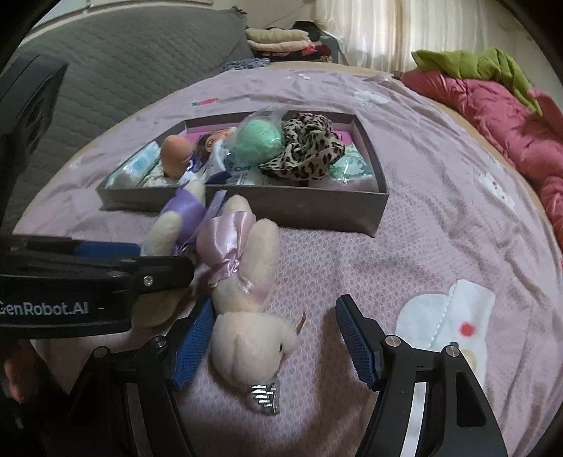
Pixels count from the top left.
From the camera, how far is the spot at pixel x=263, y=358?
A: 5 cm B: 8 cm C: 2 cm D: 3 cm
B
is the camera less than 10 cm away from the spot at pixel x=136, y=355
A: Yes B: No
A
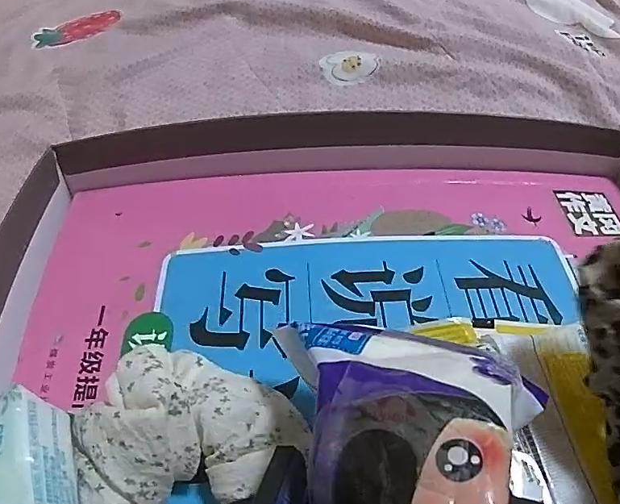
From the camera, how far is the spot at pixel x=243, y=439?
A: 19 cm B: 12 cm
B
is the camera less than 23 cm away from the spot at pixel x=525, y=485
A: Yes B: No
A
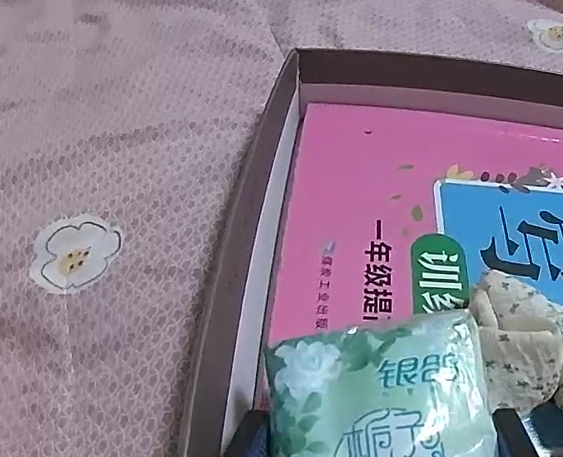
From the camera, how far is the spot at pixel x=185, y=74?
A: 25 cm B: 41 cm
A
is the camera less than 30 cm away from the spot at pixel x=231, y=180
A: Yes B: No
A
